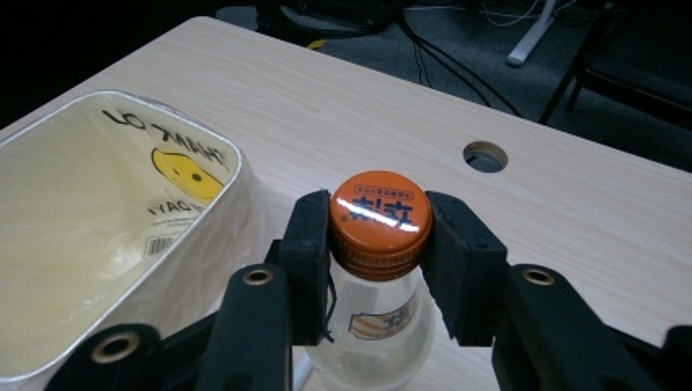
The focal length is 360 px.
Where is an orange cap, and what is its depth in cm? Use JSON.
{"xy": [381, 214], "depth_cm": 9.0}
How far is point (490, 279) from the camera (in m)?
0.074
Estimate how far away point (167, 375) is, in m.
0.061
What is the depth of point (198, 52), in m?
0.550
